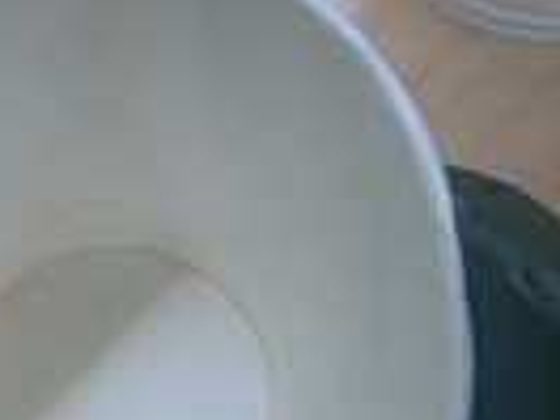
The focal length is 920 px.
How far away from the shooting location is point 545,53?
9.29 inches

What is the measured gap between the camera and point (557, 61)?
0.771ft

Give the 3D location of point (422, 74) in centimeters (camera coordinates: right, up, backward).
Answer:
(3.1, 3.2, -23.1)

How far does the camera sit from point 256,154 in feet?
0.372

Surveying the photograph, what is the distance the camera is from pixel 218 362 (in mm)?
146

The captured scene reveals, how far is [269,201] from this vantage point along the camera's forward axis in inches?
4.70

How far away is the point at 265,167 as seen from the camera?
0.374 feet

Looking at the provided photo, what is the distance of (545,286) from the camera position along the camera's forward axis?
84 mm

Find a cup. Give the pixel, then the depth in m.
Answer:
(125, 341), 0.148 m

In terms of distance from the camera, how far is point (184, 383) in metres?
0.145
